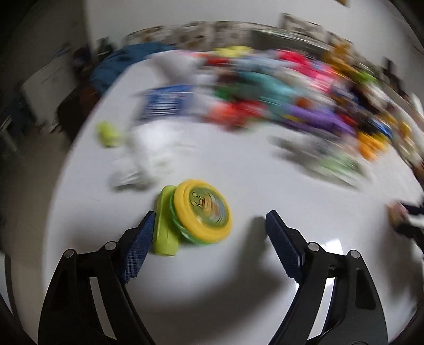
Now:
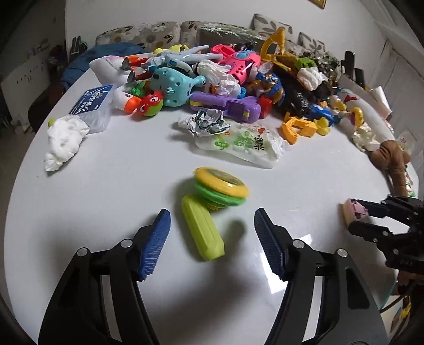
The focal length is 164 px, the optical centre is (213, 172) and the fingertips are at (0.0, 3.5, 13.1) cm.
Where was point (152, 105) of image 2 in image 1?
[250, 115]
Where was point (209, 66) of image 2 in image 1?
[297, 77]
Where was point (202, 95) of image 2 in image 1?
[298, 109]
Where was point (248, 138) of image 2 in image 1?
[346, 161]
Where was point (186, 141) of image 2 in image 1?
[295, 161]
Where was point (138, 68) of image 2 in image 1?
[217, 69]
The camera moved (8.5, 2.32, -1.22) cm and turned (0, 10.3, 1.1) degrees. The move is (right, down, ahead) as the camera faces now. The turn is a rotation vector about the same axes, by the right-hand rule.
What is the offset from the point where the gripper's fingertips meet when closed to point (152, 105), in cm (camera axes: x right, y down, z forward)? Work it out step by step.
Same point in image 1: (250, 115)
Lens distortion: too large to triangulate
Depth: about 17.7 cm
Right of the camera: about -7.4 cm
Down from the camera: about -8.2 cm
From the fingertips = (right, down, depth) - fingertips = (-7.4, -8.2, 17.7) - (0.0, 3.5, 13.1) = (-7.4, -11.7, 4.6) cm
Would the fingertips close on that exact spot? no
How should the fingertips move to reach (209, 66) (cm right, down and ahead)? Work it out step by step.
Same point in image 1: (297, 77)
Lens distortion: too large to triangulate
Depth: about 19.7 cm
Right of the camera: about -0.5 cm
Down from the camera: about -15.1 cm
From the fingertips = (right, down, depth) - fingertips = (-0.5, -15.1, 19.7) - (0.0, 3.5, 13.1) = (-0.5, -18.6, 6.6) cm
Would the fingertips close on that exact spot? no
